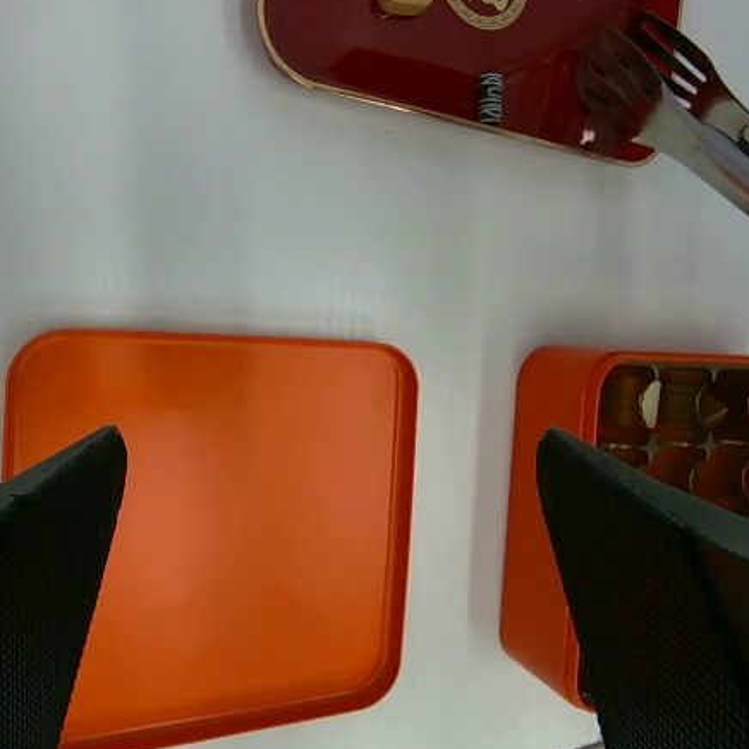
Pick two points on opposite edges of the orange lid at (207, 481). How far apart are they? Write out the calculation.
True span ≈ 18.6 cm
Edge pixels: (199, 737), (213, 337)
Apparent span = sqrt((213 - 199)^2 + (737 - 337)^2) = 400 px
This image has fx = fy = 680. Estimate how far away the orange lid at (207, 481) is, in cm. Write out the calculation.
Depth = focal length * true span / apparent span = 680 * 18.6 / 400 = 31.6 cm
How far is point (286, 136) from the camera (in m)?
0.312
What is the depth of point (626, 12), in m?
0.382
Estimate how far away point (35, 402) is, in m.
0.277
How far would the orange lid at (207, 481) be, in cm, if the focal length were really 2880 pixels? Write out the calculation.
Depth = focal length * true span / apparent span = 2880 * 18.6 / 400 = 133.9 cm
